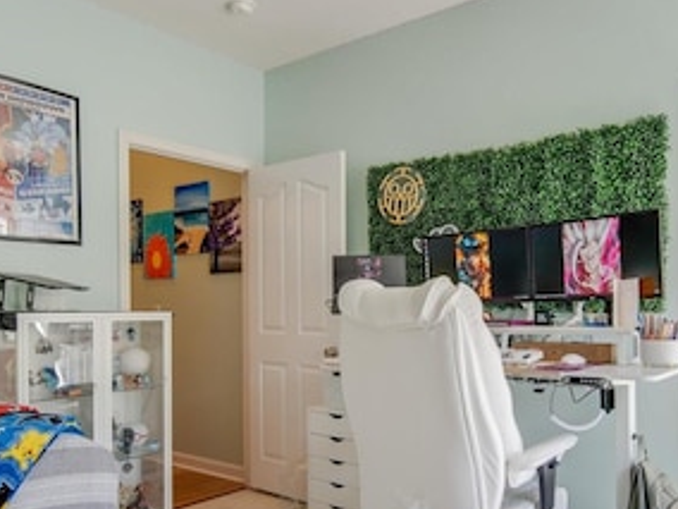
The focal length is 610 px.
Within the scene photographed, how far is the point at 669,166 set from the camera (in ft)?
7.99

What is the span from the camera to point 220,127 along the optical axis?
405 centimetres

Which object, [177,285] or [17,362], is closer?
[17,362]

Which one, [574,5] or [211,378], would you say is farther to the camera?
[211,378]

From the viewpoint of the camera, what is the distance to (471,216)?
10.1ft

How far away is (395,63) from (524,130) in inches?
37.8

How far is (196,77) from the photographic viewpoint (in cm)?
395

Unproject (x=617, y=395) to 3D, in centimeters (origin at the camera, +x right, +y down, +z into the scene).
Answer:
(98, 49, 197)

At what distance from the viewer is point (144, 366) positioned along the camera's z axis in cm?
323

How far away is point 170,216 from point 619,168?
339cm

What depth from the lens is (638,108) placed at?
2.56 metres

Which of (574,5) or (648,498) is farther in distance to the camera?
(574,5)

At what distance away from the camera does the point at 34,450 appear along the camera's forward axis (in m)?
1.94

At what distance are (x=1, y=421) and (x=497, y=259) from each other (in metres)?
2.11

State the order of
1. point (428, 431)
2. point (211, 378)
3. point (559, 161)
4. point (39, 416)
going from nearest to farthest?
point (428, 431), point (39, 416), point (559, 161), point (211, 378)

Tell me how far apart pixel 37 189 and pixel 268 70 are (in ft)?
5.64

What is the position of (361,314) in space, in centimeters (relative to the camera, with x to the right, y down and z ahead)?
(8, 19, 190)

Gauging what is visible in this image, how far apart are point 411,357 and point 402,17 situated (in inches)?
91.4

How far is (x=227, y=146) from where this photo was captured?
13.4 feet

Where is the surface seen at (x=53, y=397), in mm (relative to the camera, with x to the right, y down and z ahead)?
(-1311, 694, 3032)

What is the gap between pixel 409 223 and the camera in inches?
133

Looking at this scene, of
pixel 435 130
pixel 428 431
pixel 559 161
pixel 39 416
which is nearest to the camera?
pixel 428 431

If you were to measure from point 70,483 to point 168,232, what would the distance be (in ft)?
10.1
